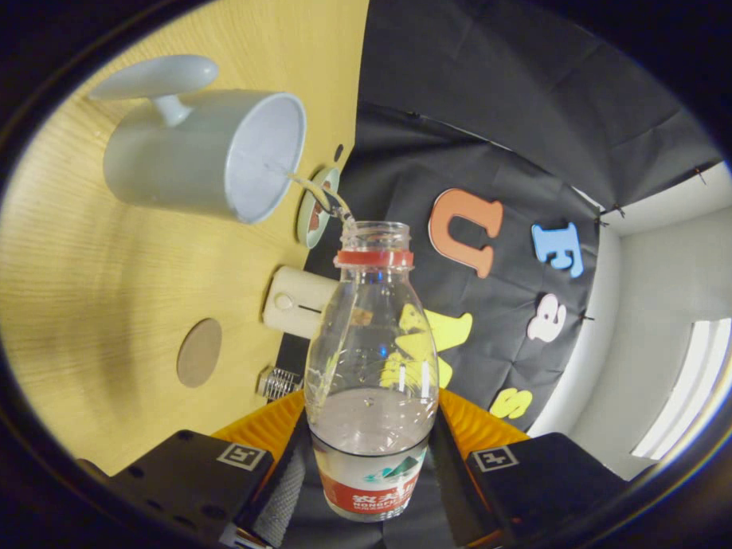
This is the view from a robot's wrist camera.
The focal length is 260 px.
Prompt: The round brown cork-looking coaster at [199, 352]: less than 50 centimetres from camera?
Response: Yes.

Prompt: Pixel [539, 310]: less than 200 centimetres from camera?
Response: Yes.

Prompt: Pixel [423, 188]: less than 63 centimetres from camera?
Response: No.

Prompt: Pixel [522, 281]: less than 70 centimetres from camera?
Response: No.

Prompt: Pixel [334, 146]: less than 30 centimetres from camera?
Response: No.

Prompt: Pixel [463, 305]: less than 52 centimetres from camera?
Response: No.

